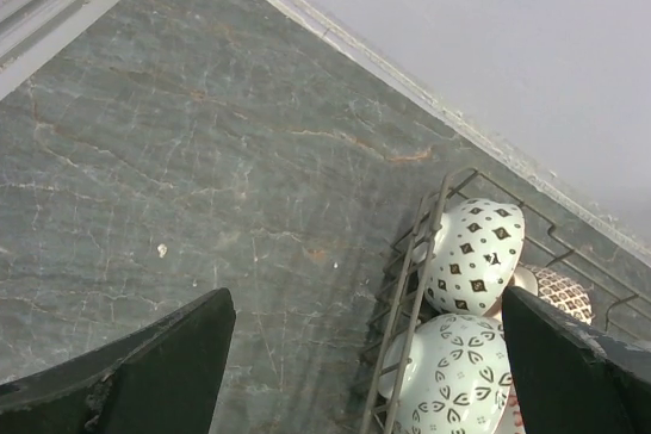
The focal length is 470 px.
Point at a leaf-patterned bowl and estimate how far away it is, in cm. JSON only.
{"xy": [456, 386], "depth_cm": 28.6}
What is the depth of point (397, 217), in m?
0.480
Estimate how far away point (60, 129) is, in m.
0.344
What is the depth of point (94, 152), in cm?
35.0
